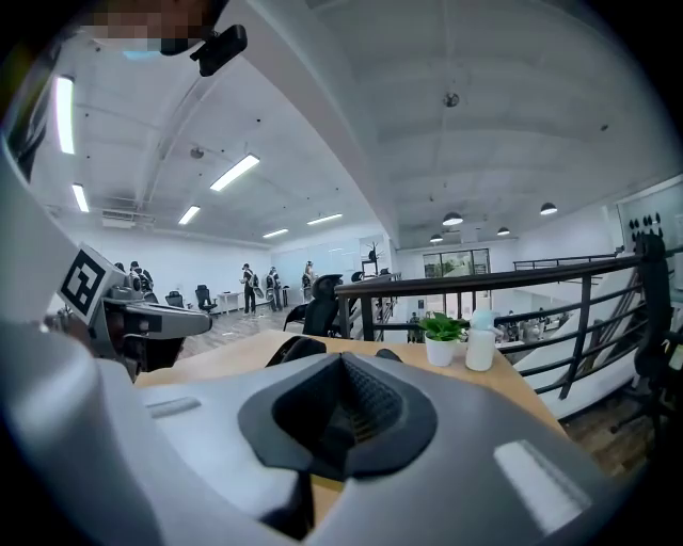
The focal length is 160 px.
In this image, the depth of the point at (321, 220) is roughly 4.92 m.
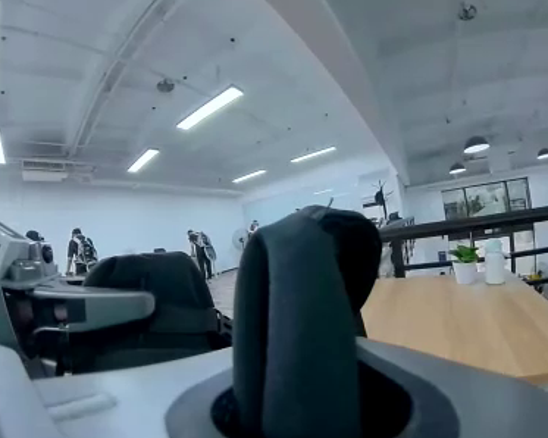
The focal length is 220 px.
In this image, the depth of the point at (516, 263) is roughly 5.55 m.
